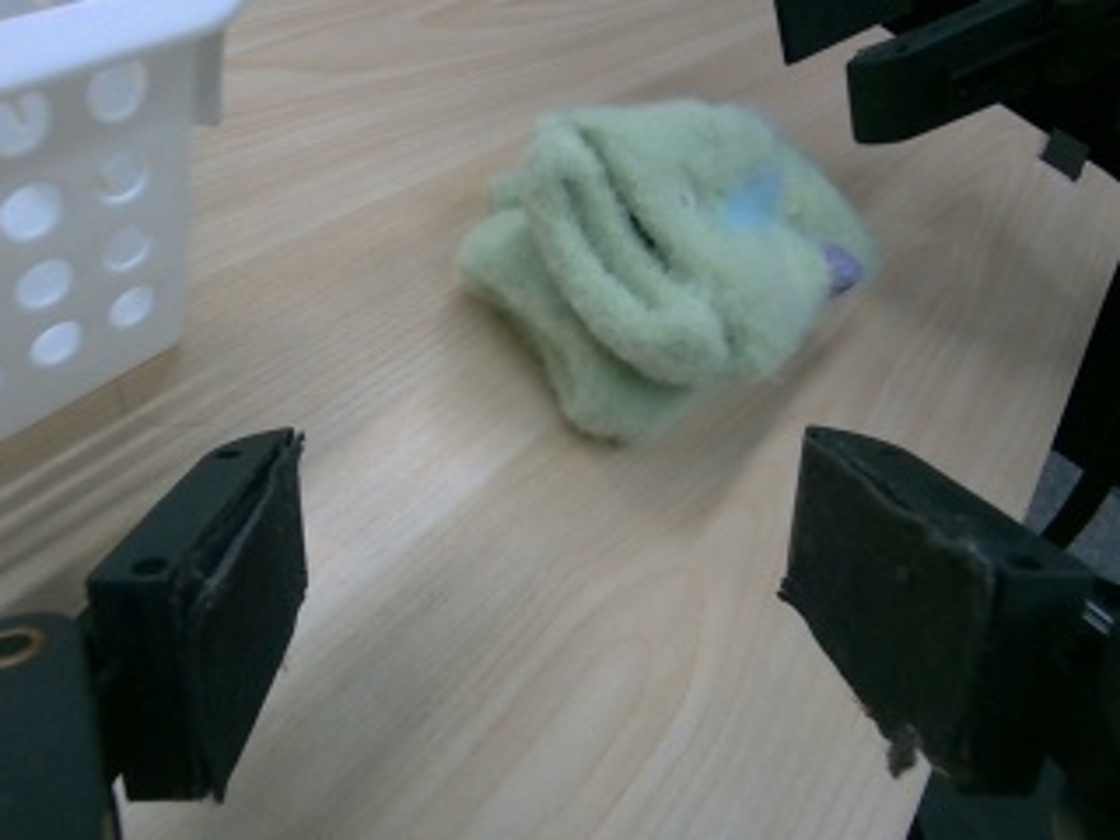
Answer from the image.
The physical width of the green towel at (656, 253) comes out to 71 millimeters.
